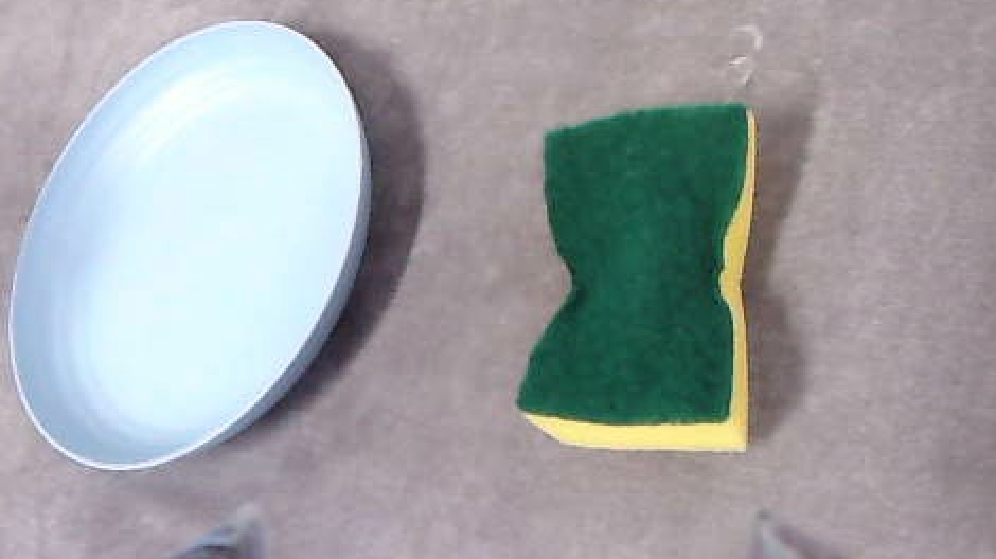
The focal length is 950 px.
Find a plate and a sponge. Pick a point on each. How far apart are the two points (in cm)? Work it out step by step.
Plate: pixel (191, 246), depth ≈ 42.3 cm
Sponge: pixel (641, 358), depth ≈ 27.7 cm
Difference across the image ≈ 18.5 cm
Depth difference = 42.3 - 27.7 = 14.6 cm
Distance = √(difference across the image² + depth difference²) = √(18.5² + 14.6²) = 23.6 cm
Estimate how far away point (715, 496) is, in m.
0.29
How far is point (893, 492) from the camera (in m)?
0.26
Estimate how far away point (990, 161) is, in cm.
27.5
